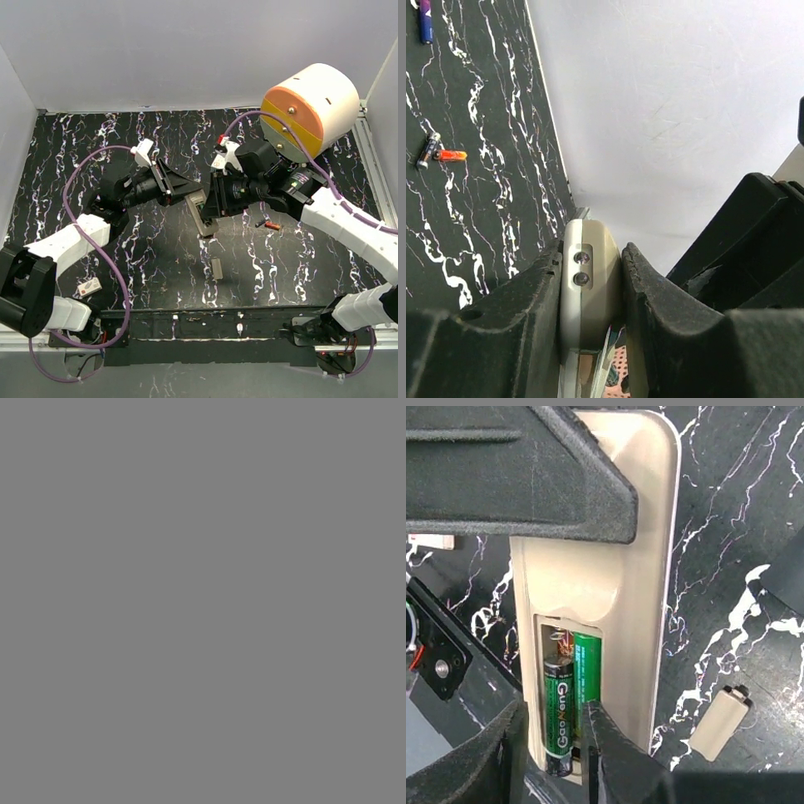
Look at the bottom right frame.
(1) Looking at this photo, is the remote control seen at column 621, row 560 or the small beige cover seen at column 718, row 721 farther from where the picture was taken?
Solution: the small beige cover
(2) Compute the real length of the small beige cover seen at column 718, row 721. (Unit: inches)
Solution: 2.5 in
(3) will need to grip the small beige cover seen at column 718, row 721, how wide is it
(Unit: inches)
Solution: 0.9 in
